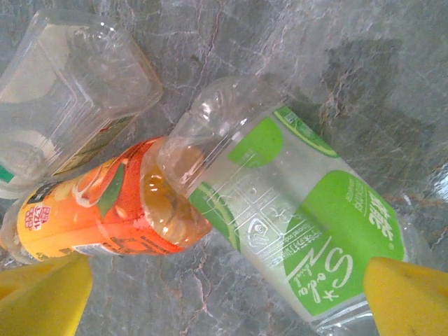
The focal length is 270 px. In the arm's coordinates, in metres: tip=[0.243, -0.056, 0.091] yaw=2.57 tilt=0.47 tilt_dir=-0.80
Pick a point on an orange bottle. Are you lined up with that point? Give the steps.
Orange bottle: pixel (85, 211)
Where the gripper would land: (247, 241)
Offset right in the picture ≈ -0.092 m
Offset up in the picture ≈ -0.008 m, after correcting for the viewing angle (in raw pixels, the point is above the landing spot)
Picture right, in the arm's axes = (cos(yaw), sin(yaw)) = (cos(2.57), sin(2.57)) = (-0.841, 0.541)
Picture up, in the arm's axes = (-sin(yaw), cos(yaw)) = (-0.541, -0.841)
Move = offset right * picture right + offset up * picture up = -0.092 * (-0.841, 0.541) + (-0.008) * (-0.541, -0.841) = (0.082, -0.043) m
Target = tip + move = (0.243, -0.056) + (0.082, -0.043) = (0.325, -0.099) m
Length of the move = sqrt(0.082^2 + (-0.043)^2) = 0.093 m
Lined up (within 0.02 m)? 0.093 >= 0.02, so no
